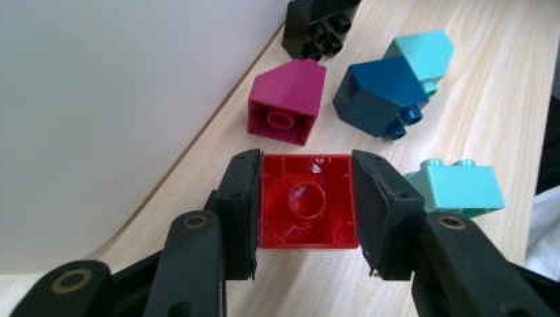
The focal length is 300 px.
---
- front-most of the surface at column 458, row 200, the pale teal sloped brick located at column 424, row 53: The surface at column 458, row 200.
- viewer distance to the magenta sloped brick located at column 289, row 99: 5.2 inches.
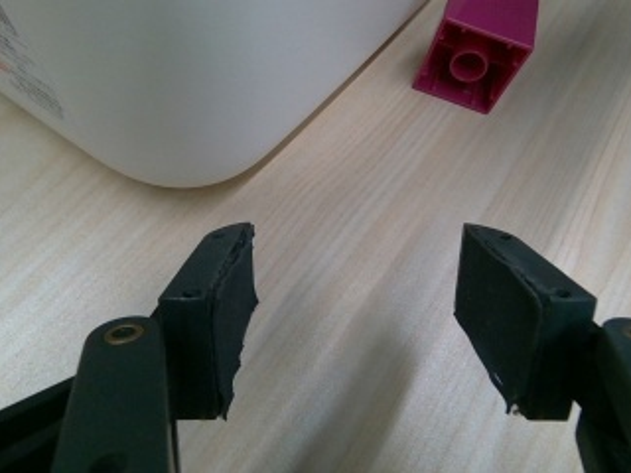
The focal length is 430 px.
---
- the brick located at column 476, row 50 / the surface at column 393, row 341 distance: 4.0 inches.
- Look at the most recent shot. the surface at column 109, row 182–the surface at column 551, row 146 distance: 6.3 inches.
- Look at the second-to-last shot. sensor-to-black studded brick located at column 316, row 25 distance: 6.2 inches.
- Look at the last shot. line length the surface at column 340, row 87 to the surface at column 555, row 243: 3.7 inches.
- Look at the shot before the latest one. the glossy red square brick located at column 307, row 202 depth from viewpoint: 3.7 inches.
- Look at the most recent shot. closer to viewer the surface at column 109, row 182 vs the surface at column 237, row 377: The surface at column 237, row 377.
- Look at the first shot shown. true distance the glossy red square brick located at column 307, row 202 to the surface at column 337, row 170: 0.7 inches.
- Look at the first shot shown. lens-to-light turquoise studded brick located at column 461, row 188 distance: 4.9 inches.
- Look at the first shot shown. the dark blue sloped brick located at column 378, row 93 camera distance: 5.5 inches.
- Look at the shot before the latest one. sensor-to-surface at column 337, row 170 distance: 4.1 inches.
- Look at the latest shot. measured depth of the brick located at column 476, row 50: 5.7 inches.
